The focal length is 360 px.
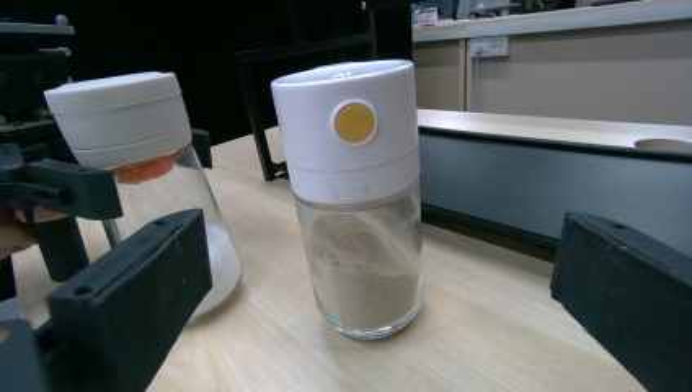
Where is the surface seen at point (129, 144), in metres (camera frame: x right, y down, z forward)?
(-0.108, -0.026, 0.178)

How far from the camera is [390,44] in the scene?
1.37 metres

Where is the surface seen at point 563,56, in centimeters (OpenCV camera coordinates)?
(87.0, -55.5, 140.2)

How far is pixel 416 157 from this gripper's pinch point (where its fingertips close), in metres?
0.07

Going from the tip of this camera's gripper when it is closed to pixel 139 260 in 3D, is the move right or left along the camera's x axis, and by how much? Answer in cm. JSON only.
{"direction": "left", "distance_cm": 4.7}

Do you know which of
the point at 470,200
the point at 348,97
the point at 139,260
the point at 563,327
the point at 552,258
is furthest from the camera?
the point at 470,200

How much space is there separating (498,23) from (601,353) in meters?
1.62

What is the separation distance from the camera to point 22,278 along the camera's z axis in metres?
0.31

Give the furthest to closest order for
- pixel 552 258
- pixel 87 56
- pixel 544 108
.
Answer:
pixel 544 108
pixel 87 56
pixel 552 258

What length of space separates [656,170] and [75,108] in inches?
17.93

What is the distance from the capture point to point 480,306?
217mm

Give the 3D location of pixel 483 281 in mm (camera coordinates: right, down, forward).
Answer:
(93, 58, 238)

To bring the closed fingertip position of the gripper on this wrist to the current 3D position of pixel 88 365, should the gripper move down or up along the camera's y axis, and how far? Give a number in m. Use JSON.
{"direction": "down", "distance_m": 0.021}

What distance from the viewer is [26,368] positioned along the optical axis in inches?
1.72

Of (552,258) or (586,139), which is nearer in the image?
(552,258)

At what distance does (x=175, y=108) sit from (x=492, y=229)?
231 mm

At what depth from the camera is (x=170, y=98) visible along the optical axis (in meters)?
0.19

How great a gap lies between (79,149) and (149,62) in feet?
3.92

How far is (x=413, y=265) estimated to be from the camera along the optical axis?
0.640 ft

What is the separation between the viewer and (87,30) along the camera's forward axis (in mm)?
1046

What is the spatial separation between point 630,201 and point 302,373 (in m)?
0.29

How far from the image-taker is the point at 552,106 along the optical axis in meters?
1.51

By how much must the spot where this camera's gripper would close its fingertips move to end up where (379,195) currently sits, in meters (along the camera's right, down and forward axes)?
(0.007, -0.007, 0.051)

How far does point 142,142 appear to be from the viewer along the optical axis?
0.18 m

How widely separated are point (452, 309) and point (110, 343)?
0.649 feet

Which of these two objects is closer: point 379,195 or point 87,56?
point 379,195

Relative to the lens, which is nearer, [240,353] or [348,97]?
[348,97]
